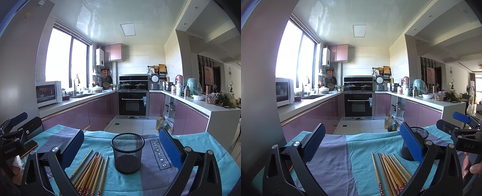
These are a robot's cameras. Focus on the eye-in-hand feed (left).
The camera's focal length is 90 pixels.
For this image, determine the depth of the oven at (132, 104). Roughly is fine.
254 centimeters.
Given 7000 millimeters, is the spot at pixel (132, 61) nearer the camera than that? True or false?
True.
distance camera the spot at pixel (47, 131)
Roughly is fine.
41 centimeters.
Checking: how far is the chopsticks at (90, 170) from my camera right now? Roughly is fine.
21 centimeters.
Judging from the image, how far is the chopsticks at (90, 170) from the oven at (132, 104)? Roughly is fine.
237 centimeters.
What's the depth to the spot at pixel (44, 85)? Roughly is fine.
70 centimeters.
